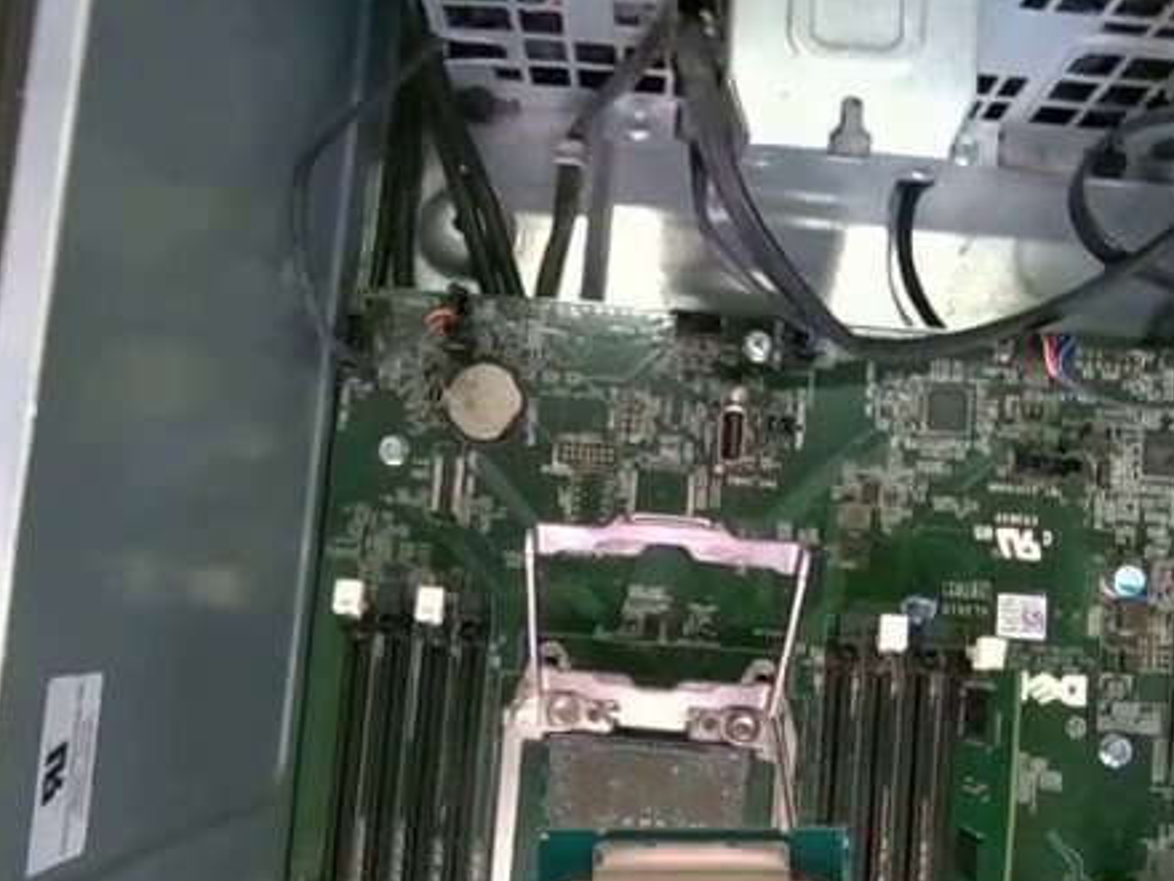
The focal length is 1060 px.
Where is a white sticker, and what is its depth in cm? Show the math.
Pixel: (76, 695)
Edge pixels: (55, 866), (75, 677)
Size in pixels = √((75 - 55)² + (866 - 677)²) = 190 px
Real size ≈ 3.0 cm
Depth = focal length · real size / size in pixels = 1060 · 3.0 / 190 = 16.7 cm
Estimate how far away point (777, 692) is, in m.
0.272
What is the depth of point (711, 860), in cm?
15.3
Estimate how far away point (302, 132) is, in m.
0.250
